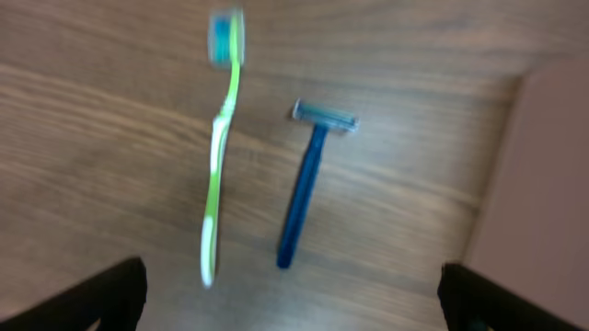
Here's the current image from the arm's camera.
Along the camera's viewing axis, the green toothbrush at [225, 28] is 20.1 centimetres out.
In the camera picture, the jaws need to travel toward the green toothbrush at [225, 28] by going up.
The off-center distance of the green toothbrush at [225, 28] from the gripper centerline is 4.7 centimetres to the left.
